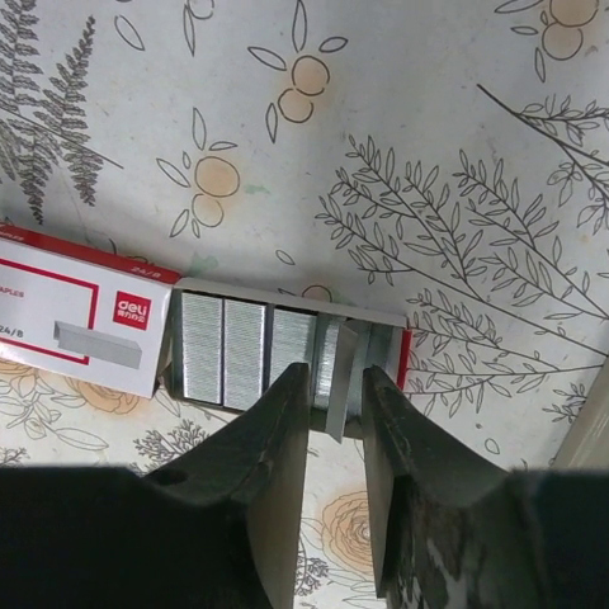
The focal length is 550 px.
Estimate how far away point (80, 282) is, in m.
0.15
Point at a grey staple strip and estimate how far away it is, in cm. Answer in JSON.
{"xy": [199, 307], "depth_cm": 15.5}
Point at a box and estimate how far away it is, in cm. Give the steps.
Location: (50, 303)
Opposite edges: (25, 363), (60, 239)
Size in the image = √((60 - 25)² + (363 - 239)²) = 129 px
Physical size ≈ 3.9 cm
Distance from the camera = focal length · physical size / size in the image = 550 · 3.9 / 129 = 16.6 cm
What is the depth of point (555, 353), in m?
0.15
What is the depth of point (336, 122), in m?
0.14
